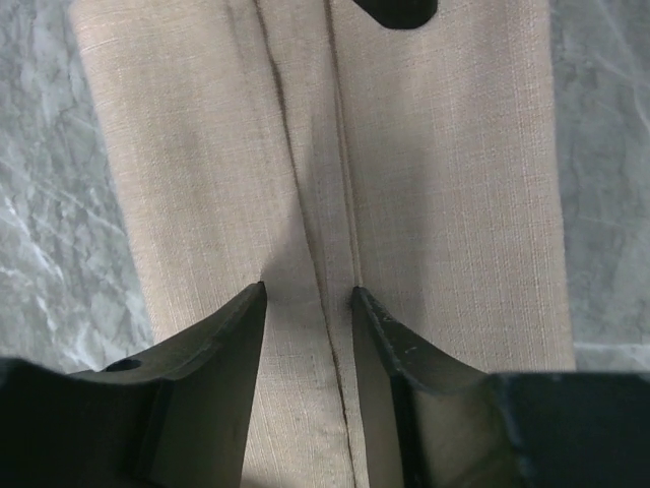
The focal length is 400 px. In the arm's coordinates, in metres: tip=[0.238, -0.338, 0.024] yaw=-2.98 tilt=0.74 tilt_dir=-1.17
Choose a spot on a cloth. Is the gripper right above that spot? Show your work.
Cloth: pixel (306, 147)
Where the gripper would land: (307, 293)
Error right in the picture: about -0.001 m
Error up in the picture: about 0.053 m
Picture right, in the arm's axes = (cos(yaw), sin(yaw)) = (cos(-2.98), sin(-2.98)) = (-0.987, -0.161)
Picture up, in the arm's axes = (-sin(yaw), cos(yaw)) = (0.161, -0.987)
Move = error right * picture right + error up * picture up = -0.001 * (-0.987, -0.161) + 0.053 * (0.161, -0.987) = (0.010, -0.052) m
New position = tip + move = (0.238, -0.338) + (0.010, -0.052) = (0.248, -0.390) m
Distance to move = sqrt(0.010^2 + (-0.052)^2) = 0.053 m
Lined up (within 0.02 m)? 0.053 >= 0.02, so no
